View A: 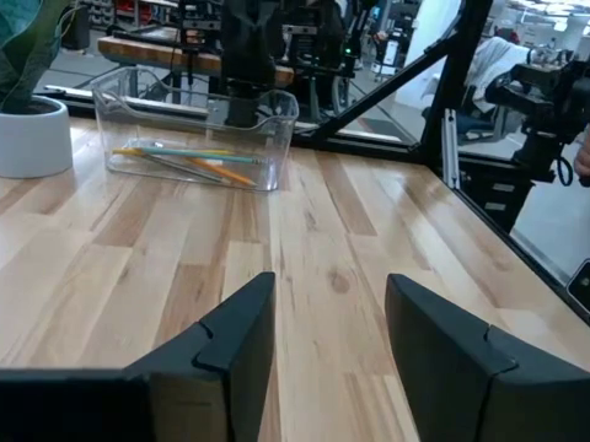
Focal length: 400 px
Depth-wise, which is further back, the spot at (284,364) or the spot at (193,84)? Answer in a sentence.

Between the spot at (284,364) and the spot at (193,84), the one lying at greater depth is the spot at (193,84).

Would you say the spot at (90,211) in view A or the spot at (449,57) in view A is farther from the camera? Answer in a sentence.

Depth comparison of the spot at (90,211) in view A and the spot at (449,57) in view A: the farther is the spot at (449,57) in view A.

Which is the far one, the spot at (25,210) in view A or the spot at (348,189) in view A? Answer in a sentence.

Looking at the spot at (25,210) in view A and the spot at (348,189) in view A, the one further back is the spot at (348,189) in view A.

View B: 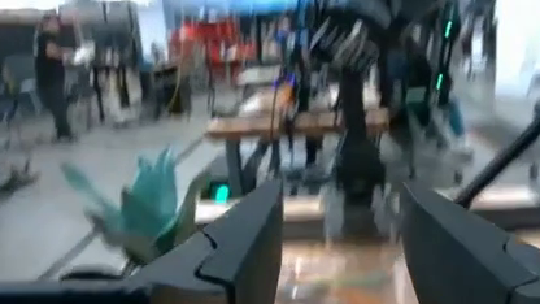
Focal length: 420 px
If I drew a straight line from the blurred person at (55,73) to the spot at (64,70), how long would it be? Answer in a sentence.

The blurred person at (55,73) and the spot at (64,70) are 6.5 inches apart.

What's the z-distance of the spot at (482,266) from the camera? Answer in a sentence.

The spot at (482,266) is at a depth of 2.5 inches.

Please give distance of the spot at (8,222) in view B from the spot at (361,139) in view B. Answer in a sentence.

A string stretched from the spot at (8,222) in view B to the spot at (361,139) in view B would measure 134.3 inches.

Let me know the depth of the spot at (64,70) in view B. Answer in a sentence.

The camera is separated from the spot at (64,70) in view B by 192.3 inches.

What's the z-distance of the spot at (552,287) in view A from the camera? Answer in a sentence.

The depth of the spot at (552,287) in view A is 17.2 inches.

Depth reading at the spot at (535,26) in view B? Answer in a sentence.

The z-distance from the camera to the spot at (535,26) in view B is 142.4 inches.

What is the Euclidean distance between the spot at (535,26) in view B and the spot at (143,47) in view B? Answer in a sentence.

Measured in 3D, the distance from the spot at (535,26) in view B to the spot at (143,47) in view B is 162.2 inches.

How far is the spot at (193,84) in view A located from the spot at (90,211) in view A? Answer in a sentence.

Taking depth into account, the spot at (193,84) in view A and the spot at (90,211) in view A are 55.5 inches apart.

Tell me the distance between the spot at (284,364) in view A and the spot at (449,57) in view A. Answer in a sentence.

Measured point to point, the spot at (284,364) in view A and the spot at (449,57) in view A are 24.5 inches apart.

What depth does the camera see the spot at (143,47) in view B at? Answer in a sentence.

The spot at (143,47) in view B sits 193.3 inches from the camera.

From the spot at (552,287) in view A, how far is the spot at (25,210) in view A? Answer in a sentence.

Measured point to point, the spot at (552,287) in view A and the spot at (25,210) in view A are 22.4 inches apart.

